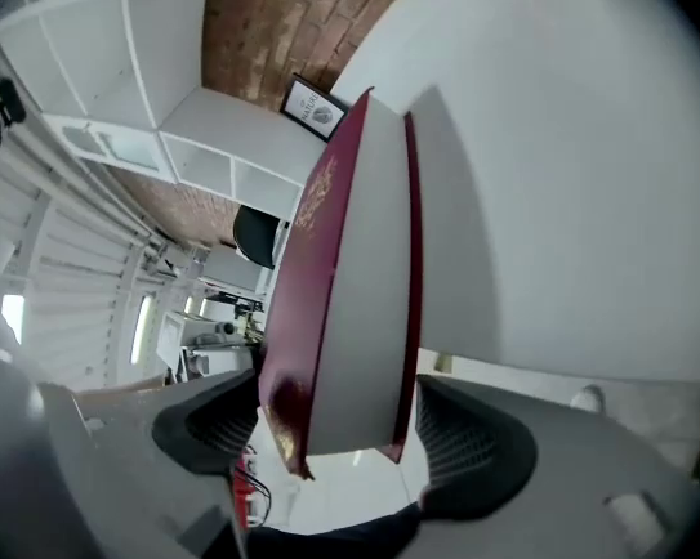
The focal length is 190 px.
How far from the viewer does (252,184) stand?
2.341ft

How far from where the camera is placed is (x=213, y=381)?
0.196 feet

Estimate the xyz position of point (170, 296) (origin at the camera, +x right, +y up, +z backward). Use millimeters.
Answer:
(-4209, -403, -3539)

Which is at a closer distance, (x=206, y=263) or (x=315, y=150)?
(x=315, y=150)

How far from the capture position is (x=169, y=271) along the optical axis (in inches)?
113.90

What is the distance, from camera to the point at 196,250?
2.548m

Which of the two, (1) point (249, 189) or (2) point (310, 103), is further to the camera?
(1) point (249, 189)

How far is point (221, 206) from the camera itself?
1399 millimetres

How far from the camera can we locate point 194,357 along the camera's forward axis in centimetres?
17.1

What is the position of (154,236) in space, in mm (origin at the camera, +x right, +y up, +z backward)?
(-2896, 666, -2075)

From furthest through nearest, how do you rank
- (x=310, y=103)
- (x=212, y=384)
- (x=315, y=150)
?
1. (x=315, y=150)
2. (x=310, y=103)
3. (x=212, y=384)

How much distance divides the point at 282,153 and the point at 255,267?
2.257m

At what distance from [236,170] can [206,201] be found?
1.206m

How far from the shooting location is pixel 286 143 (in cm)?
52.4

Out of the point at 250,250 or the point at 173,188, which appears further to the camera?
the point at 173,188

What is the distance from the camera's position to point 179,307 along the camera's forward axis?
3.716 m

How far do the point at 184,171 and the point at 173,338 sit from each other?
2.549ft

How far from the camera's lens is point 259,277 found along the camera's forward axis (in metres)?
2.471

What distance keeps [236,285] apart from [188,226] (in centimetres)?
100.2

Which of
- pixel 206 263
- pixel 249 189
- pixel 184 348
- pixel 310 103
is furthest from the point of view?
pixel 206 263

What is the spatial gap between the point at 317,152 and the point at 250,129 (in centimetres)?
22.5

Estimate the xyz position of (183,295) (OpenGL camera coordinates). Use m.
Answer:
(-4.041, -0.387, -3.811)

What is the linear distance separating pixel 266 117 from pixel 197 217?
1.788 metres
